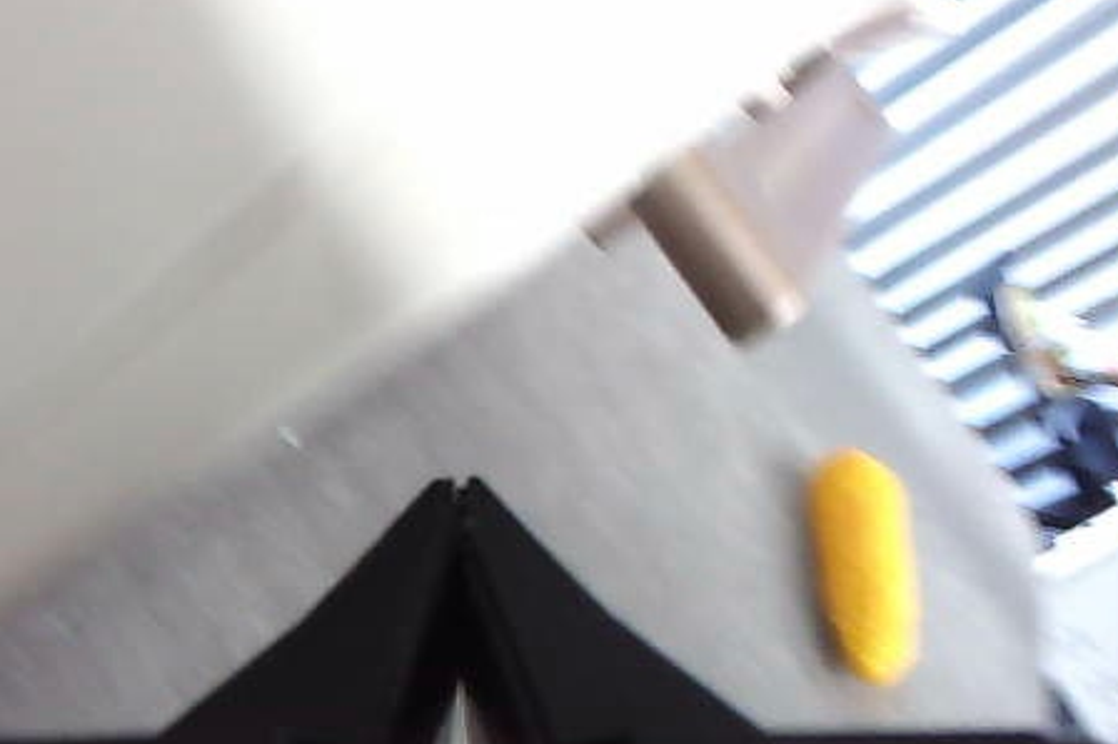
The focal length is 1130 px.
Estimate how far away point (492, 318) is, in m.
0.472
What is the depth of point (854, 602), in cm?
53.3
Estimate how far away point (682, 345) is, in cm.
59.5
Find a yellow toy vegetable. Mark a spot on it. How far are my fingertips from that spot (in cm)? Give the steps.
Where the fingertips would meet: at (464, 560), depth ≈ 12.3 cm
Yellow toy vegetable: at (854, 493), depth ≈ 57.9 cm
Forward = object depth - fingertip depth = 57.9 - 12.3 = 45.6 cm
Right of the fingertips ≈ 20.2 cm
Down from the fingertips ≈ 7.5 cm
Total distance = √(forward² + right² + down²) = √(45.6² + 20.2² + 7.5²) = 50.4 cm
